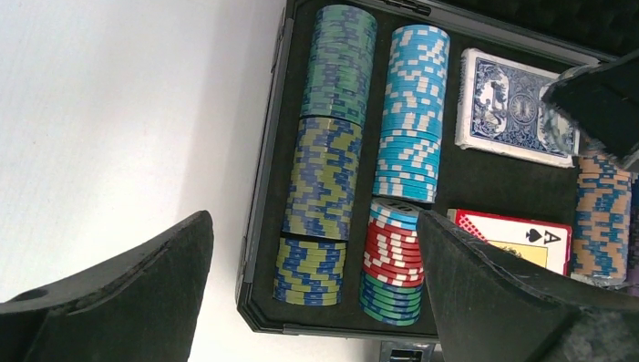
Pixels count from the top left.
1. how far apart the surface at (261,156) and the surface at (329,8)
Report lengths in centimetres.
9.7 centimetres
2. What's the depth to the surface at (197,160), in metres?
0.263 metres
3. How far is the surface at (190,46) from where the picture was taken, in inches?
10.5 inches
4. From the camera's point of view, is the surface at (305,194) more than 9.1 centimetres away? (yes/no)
yes
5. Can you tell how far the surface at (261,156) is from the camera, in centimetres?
23.8 centimetres
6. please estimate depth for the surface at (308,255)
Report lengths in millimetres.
212 millimetres
